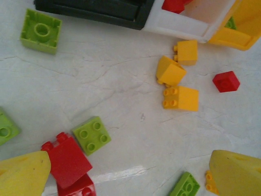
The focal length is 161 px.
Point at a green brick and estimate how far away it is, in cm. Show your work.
Location: (91, 135)
Opposite edges: (83, 122), (99, 148)
Apparent size = sqrt((99 - 83)^2 + (148 - 122)^2) = 31 px
True size ≈ 3.3 cm
Depth = focal length * true size / apparent size = 161 * 3.3 / 31 = 17.1 cm
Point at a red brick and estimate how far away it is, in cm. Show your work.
Location: (67, 159)
Opposite edges: (52, 142), (78, 180)
Apparent size = sqrt((78 - 52)^2 + (180 - 142)^2) = 46 px
True size ≈ 4.3 cm
Depth = focal length * true size / apparent size = 161 * 4.3 / 46 = 15.0 cm
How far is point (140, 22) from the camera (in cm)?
19.3
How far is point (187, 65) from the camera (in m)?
0.268
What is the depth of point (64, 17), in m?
0.187
